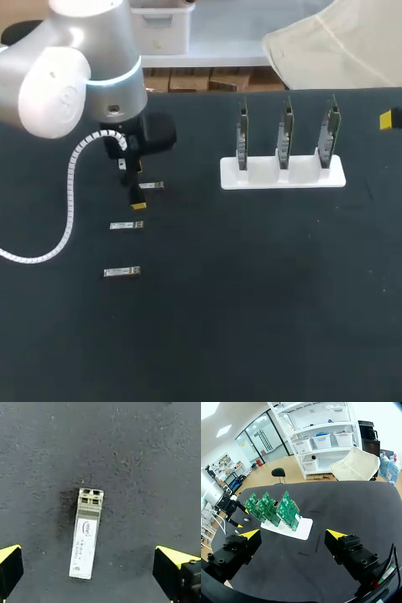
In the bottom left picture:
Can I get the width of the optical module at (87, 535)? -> Roughly 0.014 metres.
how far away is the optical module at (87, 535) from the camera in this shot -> It's roughly 0.106 metres from the lens.
